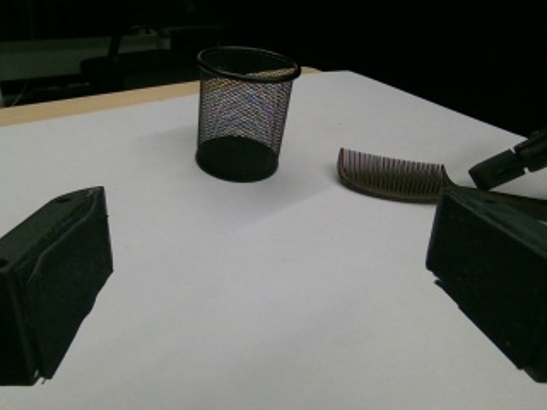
How long do you think the cup is? No need to be exact.
My estimate is 13 centimeters.
Determine the physical width of the cup. No need to be exact.
Probably around 8 centimeters.
How far into the scene is the comb, counting from the camera? No need to be exact.
36 centimeters from the camera.
